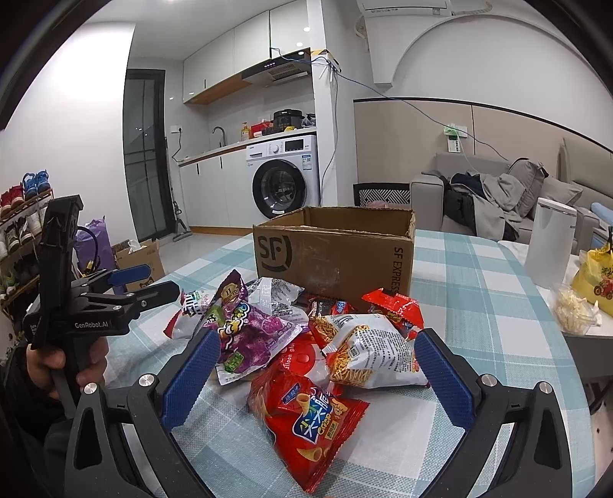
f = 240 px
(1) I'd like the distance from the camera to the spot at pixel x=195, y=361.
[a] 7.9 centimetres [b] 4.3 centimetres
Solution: a
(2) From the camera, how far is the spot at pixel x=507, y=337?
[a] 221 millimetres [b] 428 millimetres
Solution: a
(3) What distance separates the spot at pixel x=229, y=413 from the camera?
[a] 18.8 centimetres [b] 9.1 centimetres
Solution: a
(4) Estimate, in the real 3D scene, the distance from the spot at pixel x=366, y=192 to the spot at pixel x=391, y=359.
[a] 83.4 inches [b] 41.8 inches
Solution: a
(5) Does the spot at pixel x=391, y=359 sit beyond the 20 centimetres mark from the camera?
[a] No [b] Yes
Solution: a
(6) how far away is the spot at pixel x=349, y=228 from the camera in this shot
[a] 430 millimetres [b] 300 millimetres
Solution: a
